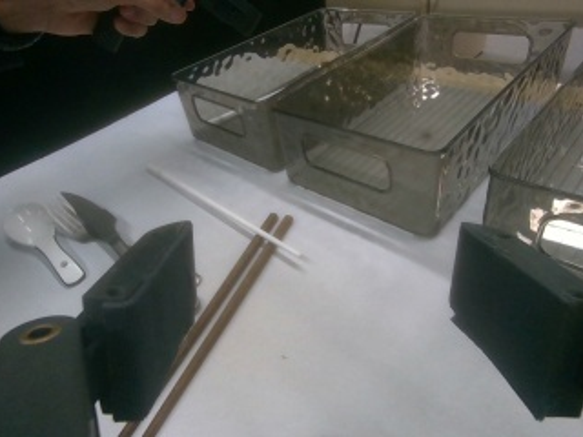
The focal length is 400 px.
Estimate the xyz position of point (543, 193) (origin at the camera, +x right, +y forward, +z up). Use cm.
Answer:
(13.1, 20.6, 1.3)

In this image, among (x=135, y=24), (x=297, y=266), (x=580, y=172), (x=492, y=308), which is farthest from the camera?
(x=135, y=24)

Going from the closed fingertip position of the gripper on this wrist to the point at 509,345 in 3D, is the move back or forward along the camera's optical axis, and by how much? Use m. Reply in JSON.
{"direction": "back", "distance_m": 0.033}

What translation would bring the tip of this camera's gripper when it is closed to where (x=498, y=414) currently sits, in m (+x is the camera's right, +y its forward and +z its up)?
(0.096, 0.086, -0.092)

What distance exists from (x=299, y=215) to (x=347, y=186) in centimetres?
4.8

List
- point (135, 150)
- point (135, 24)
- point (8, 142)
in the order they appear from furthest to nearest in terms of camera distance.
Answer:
point (8, 142) > point (135, 150) > point (135, 24)

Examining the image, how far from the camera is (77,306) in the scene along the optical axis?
302 mm

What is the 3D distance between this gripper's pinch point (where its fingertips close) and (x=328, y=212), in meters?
0.226

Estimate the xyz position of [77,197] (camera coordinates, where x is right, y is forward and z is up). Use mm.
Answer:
(-213, 390, 21)

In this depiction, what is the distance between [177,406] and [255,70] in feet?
1.352

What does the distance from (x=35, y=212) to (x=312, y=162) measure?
0.264 meters

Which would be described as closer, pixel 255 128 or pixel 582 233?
pixel 582 233

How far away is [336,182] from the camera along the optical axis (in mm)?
328

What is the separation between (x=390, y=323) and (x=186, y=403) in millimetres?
132

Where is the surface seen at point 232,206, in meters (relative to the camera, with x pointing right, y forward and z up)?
(-0.055, 0.365, 0.011)

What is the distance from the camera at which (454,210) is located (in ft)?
0.992

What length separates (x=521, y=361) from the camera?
0.250 ft

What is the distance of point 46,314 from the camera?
0.300 metres

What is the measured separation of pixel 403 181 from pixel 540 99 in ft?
0.665

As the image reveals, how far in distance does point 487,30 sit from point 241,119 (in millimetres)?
283

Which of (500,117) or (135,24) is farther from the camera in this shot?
(135,24)

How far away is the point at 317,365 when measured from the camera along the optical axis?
0.235m

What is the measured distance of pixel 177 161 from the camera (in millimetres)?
444

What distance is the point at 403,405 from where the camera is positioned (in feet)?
0.687

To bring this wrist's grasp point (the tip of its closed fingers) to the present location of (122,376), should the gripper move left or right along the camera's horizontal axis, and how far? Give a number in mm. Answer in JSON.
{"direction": "left", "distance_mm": 37}

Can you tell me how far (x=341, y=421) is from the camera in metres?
0.209

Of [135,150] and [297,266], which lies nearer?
[297,266]
